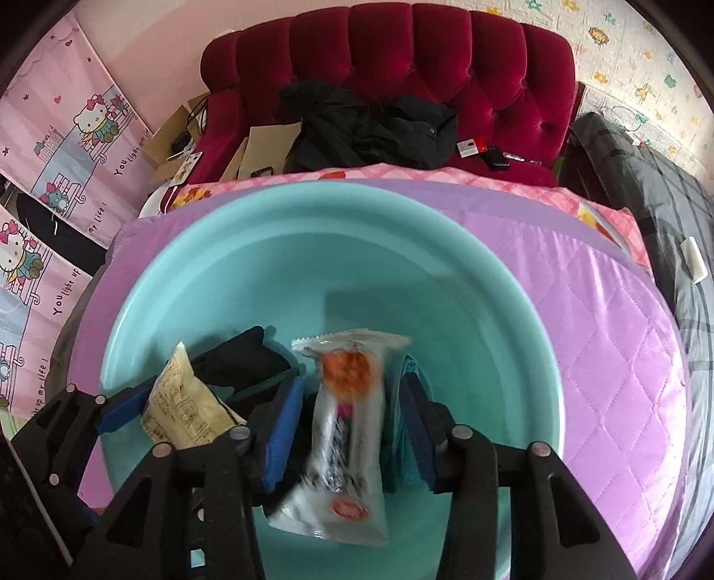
Question: How far is it from the spot at pixel (158, 447) over to the spot at pixel (411, 292), in millimetres? Leave out the unit.
Answer: 145

Question: Could you tell me how far apart the spot at pixel (174, 340) and the spot at pixel (150, 272) really are, in millimetres? Leave out the unit.
Answer: 55

Question: I'd like the distance from the camera to the spot at pixel (158, 447). In millimetres, please. Leave out the unit.
Answer: 63

Question: How much distance lies between the spot at pixel (329, 138) and the spot at pixel (512, 429), point to point, in millimetres? Leave out the unit.
Answer: 699

Question: which is nearer, the spot at pixel (150, 272) or the spot at pixel (174, 340)
Answer: spot at pixel (150, 272)

Question: How far does the spot at pixel (411, 292) lie from the point of view of this shot, in millimetres? Leave out the unit.
Answer: 158

Question: I want to know how far the spot at pixel (437, 180) is from the camera. In millimetres, please. Leave out the unit.
Answer: 263

Question: Along the viewing direction, how far away is the spot at pixel (329, 138), in millimetres? Leave out the unit.
Answer: 591

